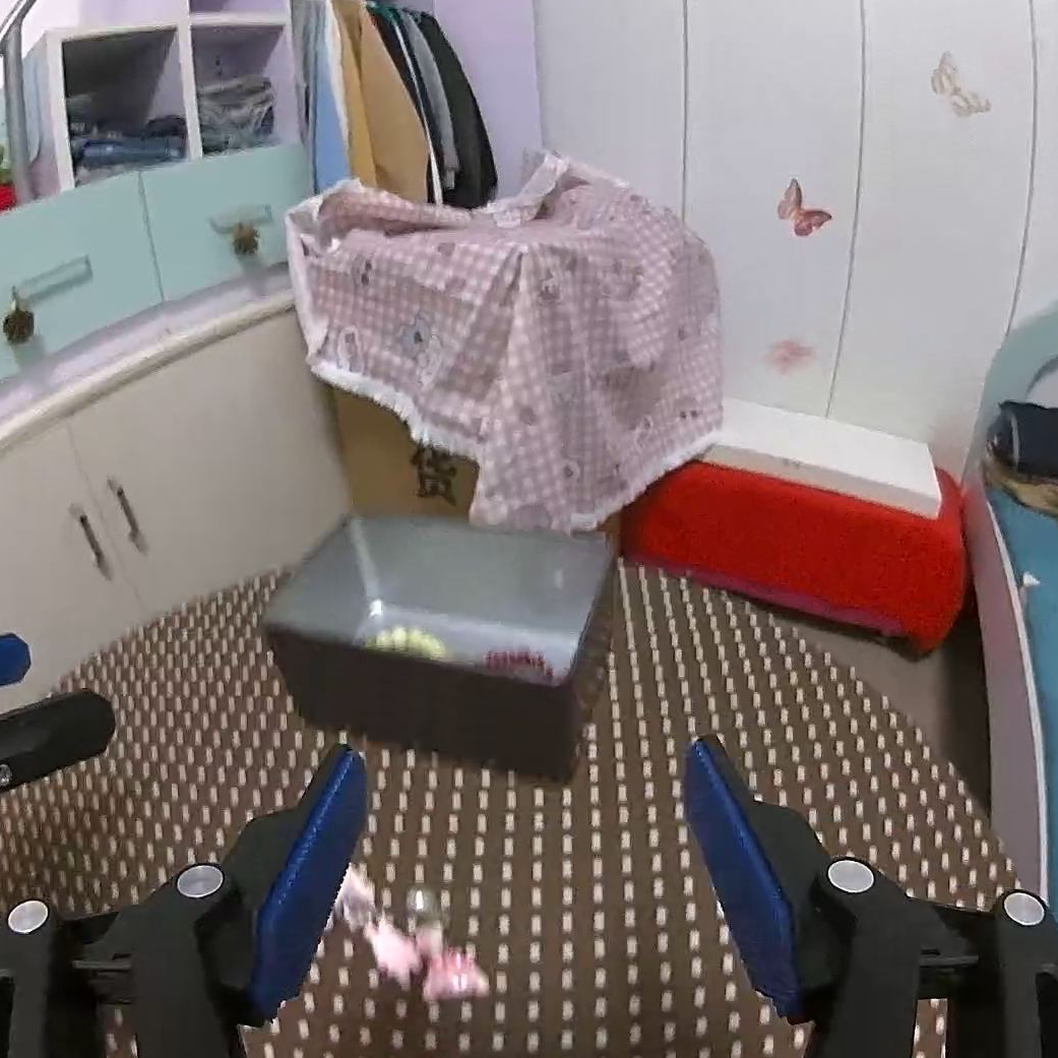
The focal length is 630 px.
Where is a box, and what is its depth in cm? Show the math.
Location: (520, 609)
Edges: (412, 746), (462, 524)
Span in the image = sqrt((462 - 412)^2 + (746 - 524)^2) = 228 px
Physical span: about 11.3 cm
Distance from the camera = focal length * physical span / span in the image = 630 * 11.3 / 228 = 31.2 cm
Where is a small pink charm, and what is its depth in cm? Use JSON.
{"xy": [396, 952], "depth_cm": 20.7}
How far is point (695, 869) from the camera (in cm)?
23.2
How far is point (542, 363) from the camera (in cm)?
82.0
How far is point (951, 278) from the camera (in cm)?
100.6
